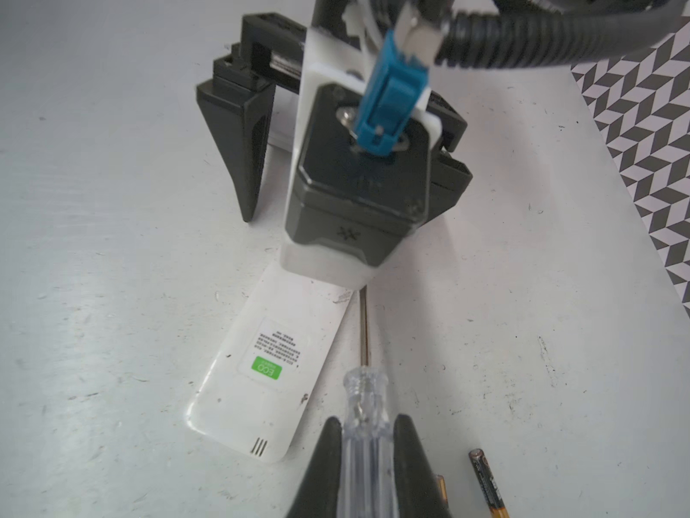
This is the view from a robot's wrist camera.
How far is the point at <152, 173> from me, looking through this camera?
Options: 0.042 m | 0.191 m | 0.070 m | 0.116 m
0.191 m
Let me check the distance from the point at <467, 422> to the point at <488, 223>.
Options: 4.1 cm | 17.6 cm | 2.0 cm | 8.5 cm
17.6 cm
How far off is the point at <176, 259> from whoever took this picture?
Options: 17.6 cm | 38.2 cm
17.6 cm
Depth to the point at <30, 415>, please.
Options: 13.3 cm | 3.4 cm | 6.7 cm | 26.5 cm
13.3 cm
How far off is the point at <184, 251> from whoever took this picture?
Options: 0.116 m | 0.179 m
0.179 m
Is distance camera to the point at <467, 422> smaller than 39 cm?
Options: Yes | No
Yes
